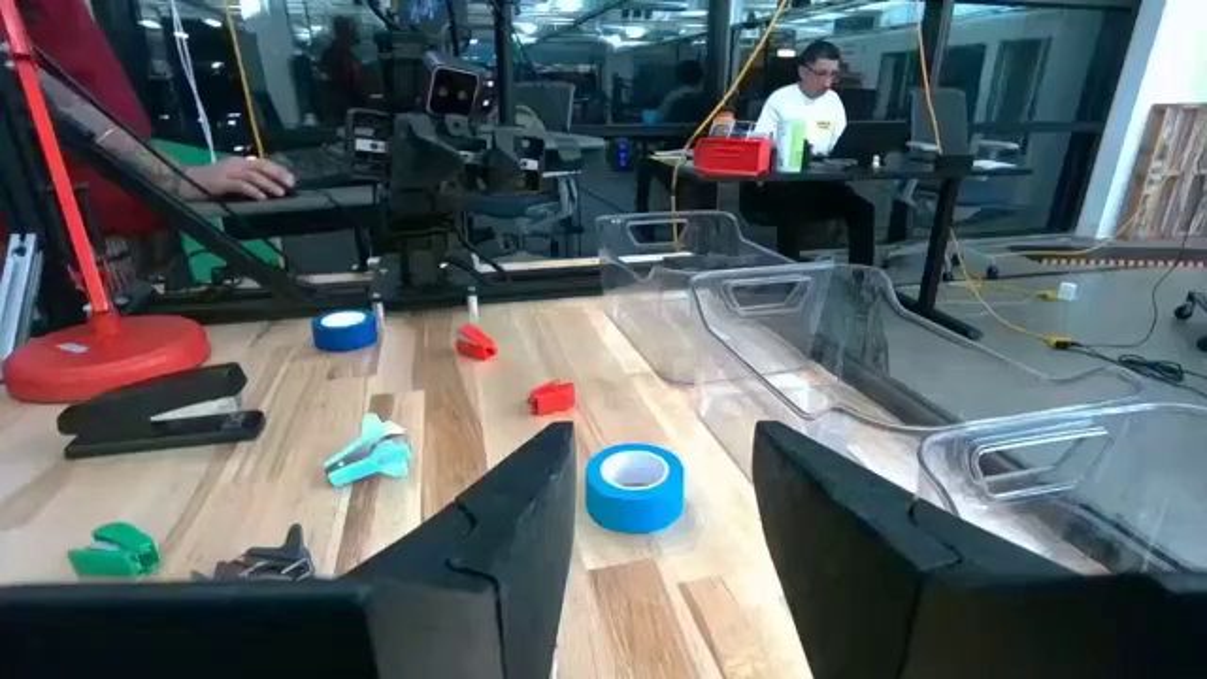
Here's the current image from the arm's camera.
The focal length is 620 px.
the blue tape roll near <634, 470> width across: 5.7 centimeters.
the blue tape roll near <634, 470> depth estimate: 38.4 centimeters.
